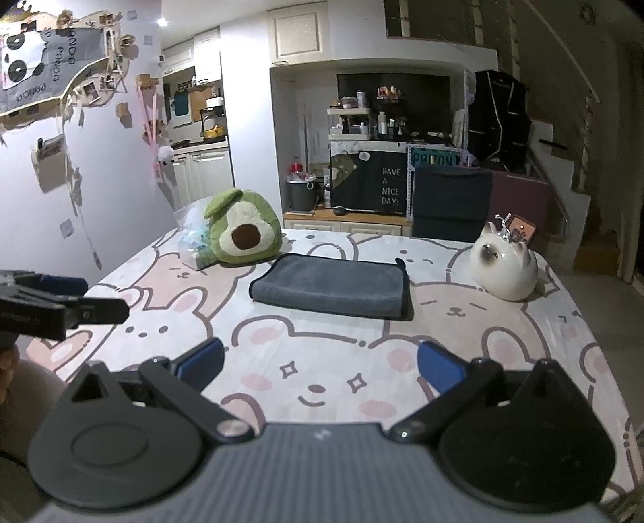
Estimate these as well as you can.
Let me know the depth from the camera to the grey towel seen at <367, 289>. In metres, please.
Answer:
0.571m from the camera.
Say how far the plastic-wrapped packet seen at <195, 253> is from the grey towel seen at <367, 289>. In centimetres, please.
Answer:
roughly 41.3cm
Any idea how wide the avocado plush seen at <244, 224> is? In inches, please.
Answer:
6.6in
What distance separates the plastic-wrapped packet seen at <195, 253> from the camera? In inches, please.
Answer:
Somewhere near 26.7in.
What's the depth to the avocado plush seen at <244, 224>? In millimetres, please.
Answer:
685mm from the camera.
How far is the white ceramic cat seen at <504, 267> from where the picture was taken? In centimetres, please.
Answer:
Its depth is about 50.4cm.
